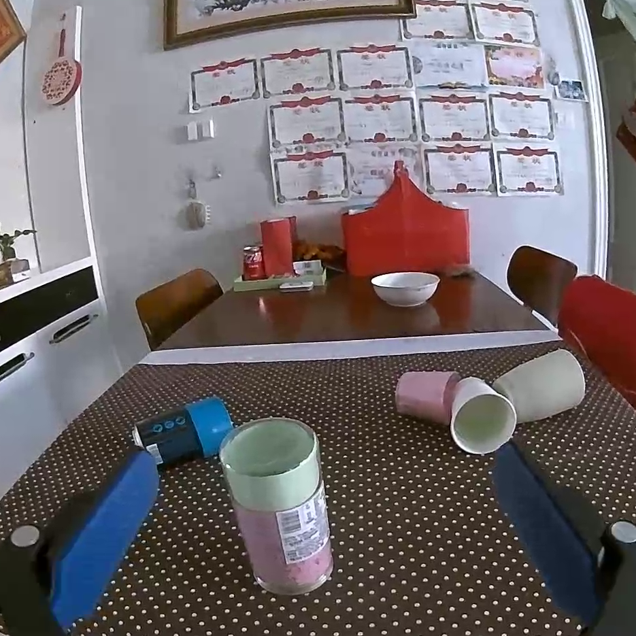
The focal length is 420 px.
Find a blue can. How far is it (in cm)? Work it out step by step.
Location: (185, 429)
Endpoints: (175, 408), (194, 459)
Span in the image = √((194 − 175)² + (459 − 408)²) = 54 px
Real span ≈ 6.2 cm
Distance = focal length × real span / span in the image = 420 × 6.2 / 54 = 48.2 cm
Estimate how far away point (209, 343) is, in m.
0.888
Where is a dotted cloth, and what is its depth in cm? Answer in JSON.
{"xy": [391, 555], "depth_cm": 32.4}
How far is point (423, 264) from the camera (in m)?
1.350
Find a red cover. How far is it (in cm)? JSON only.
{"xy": [619, 344], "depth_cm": 67.3}
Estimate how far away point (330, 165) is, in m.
1.472
